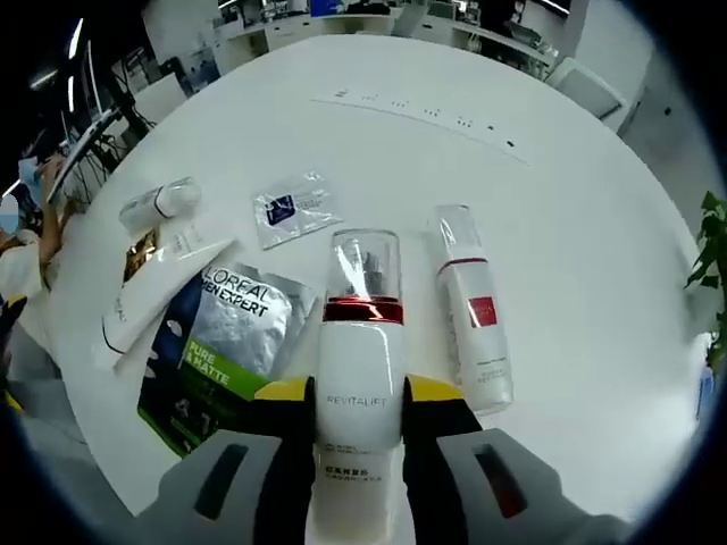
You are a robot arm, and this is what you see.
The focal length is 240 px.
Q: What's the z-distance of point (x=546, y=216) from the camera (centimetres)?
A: 16.8 cm.
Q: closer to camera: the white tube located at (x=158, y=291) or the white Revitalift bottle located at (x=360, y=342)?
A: The white Revitalift bottle.
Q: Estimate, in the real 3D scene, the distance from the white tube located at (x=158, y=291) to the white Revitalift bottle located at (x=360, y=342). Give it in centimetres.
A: 16.2 cm.
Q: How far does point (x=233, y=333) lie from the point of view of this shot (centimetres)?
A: 13.6 cm.
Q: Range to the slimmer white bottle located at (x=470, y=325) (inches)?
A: 4.2 in.
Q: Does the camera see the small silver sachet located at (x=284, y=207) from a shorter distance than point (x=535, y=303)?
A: No.
